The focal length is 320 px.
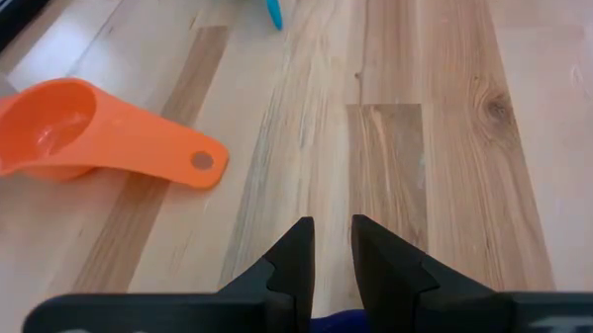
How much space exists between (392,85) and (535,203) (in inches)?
3.66

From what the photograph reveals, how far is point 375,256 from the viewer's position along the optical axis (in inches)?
3.04

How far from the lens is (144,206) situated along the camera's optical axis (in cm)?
17.3

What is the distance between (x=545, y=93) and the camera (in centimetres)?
16.0

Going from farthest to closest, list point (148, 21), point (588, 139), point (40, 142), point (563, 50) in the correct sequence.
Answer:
point (148, 21), point (40, 142), point (563, 50), point (588, 139)

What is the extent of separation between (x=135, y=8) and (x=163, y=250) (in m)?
0.248

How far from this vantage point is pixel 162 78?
0.230 m

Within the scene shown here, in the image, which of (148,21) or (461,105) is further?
(148,21)

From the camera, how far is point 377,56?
199 mm

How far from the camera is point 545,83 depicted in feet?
0.537

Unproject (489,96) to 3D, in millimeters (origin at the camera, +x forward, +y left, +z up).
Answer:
(166, -101, 37)

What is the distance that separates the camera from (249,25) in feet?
0.806

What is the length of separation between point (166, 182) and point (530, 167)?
18.1 cm

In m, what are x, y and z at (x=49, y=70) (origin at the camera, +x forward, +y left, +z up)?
(0.266, 0.203, 0.079)

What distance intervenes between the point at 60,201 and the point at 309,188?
0.146m

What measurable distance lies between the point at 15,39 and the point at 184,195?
282 mm

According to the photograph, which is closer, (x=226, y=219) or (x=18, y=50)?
(x=226, y=219)

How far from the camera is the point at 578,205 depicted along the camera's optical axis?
12.7cm

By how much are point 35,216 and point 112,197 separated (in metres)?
0.048

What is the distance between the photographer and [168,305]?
0.035 m

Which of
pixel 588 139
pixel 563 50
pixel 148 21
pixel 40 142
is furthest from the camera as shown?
pixel 148 21

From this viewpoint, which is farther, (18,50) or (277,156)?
(18,50)

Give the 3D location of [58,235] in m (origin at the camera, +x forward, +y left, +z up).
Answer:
(0.173, 0.128, -0.038)
